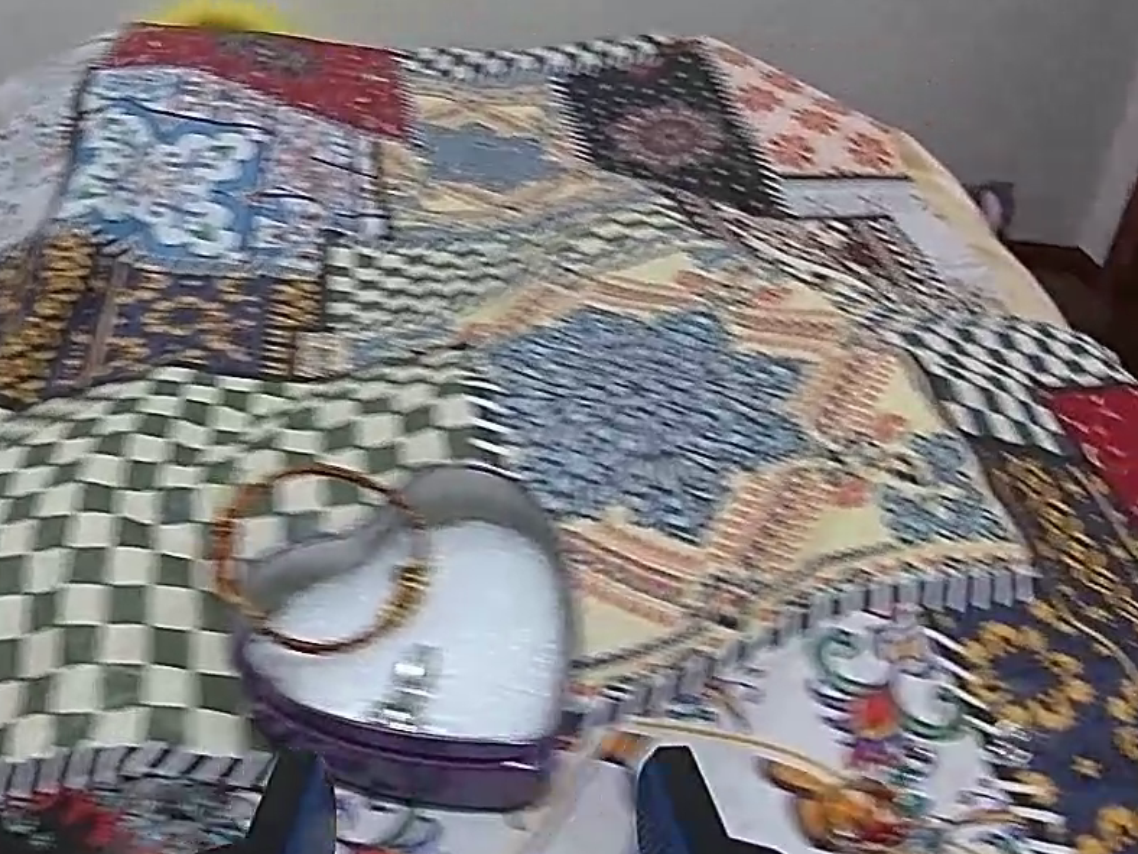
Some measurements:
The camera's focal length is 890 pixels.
[request] What gripper opening do I need for the purple heart-shaped tin, in centimeters? Just the number.
[reply] 9
[request] If I drew a straight line from the patterned bedspread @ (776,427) to the purple heart-shaped tin @ (487,739), how long would it be, in centimeters? Just the number.
[reply] 17
